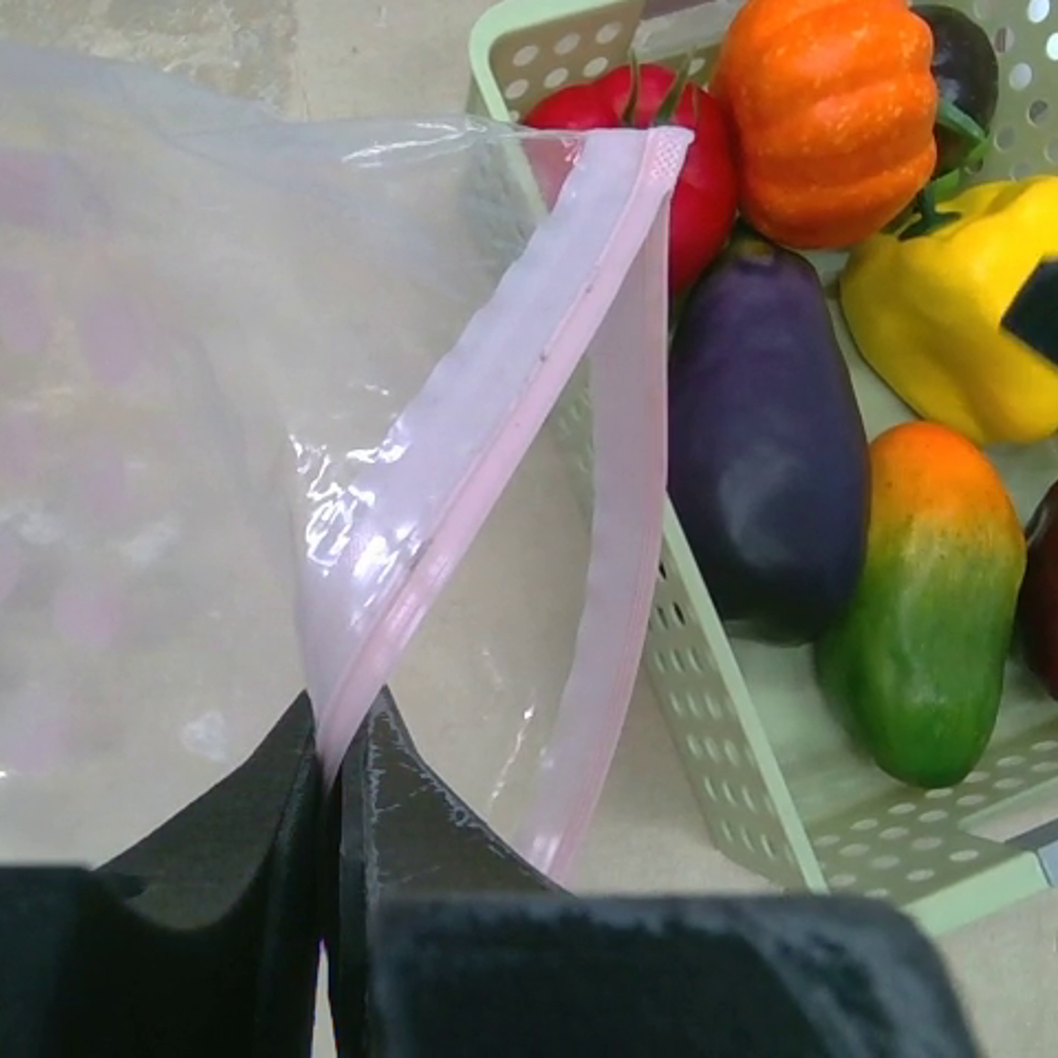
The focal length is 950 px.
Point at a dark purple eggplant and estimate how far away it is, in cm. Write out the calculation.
Position in the image: (770, 452)
Opposite edges: (769, 243), (769, 640)
Span in pixels = 640 - 243 = 397 px
Physical span ≈ 13.0 cm
Distance from the camera = focal length · physical span / span in pixels = 950 · 13.0 / 397 = 31.1 cm
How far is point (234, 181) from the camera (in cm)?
34.7
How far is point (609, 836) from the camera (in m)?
0.328
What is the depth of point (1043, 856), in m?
0.257
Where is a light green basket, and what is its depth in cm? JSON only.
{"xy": [918, 854], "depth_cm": 27.7}
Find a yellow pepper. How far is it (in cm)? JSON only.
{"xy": [931, 281], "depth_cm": 31.3}
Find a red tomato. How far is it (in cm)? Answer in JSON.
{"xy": [567, 104], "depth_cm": 30.5}
